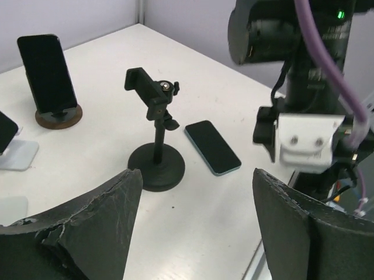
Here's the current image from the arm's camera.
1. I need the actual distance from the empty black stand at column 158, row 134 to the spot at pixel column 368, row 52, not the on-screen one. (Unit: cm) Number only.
58.5
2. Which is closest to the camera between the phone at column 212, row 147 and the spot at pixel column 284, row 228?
spot at pixel column 284, row 228
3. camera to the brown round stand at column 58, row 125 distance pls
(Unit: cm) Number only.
53.9
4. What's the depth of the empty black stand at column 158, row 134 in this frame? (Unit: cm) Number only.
42.7
